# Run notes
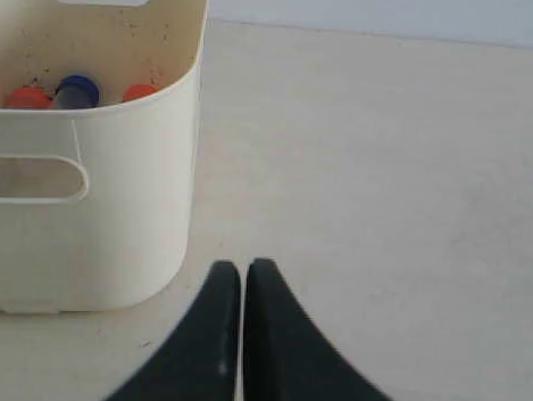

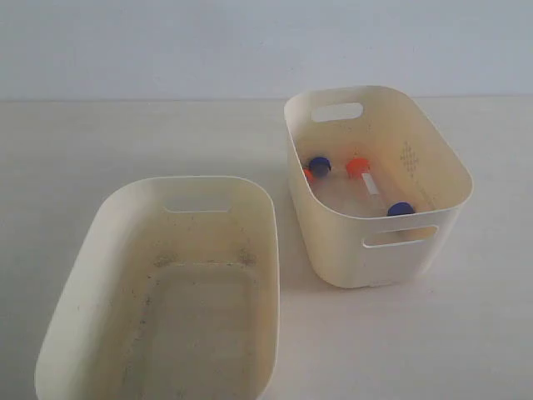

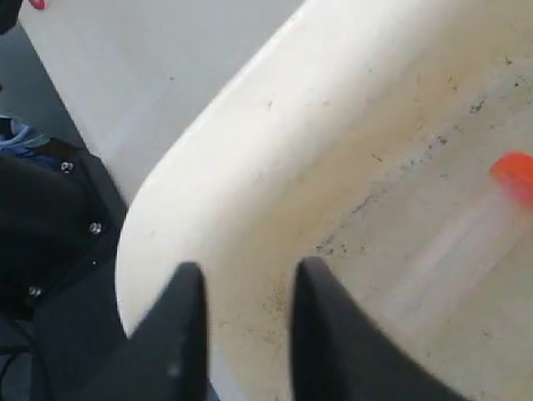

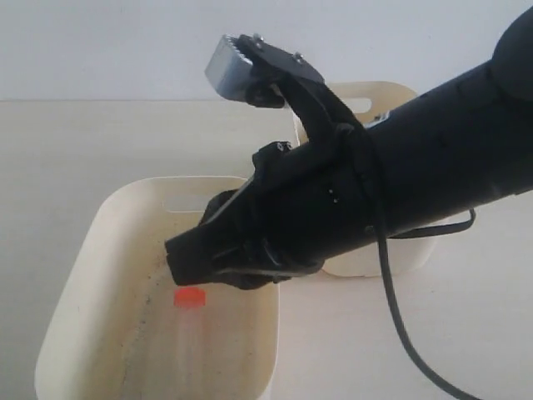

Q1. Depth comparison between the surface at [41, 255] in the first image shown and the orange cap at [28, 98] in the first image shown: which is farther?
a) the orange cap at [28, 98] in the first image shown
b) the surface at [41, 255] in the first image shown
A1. a

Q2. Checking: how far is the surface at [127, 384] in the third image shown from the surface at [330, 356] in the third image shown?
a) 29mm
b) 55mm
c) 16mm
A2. a

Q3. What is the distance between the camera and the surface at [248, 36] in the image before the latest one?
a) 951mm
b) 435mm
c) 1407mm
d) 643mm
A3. b

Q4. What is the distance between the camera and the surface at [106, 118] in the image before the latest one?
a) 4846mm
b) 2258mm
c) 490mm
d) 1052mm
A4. c

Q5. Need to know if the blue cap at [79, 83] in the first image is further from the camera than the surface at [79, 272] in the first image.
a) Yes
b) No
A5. a

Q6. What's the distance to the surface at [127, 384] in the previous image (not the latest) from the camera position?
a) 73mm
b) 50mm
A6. a

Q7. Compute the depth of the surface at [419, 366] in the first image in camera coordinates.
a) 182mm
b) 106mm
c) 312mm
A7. c

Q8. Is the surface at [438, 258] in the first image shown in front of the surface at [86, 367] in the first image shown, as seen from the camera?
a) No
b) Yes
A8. a

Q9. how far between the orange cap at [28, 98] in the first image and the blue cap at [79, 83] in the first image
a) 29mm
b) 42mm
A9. b

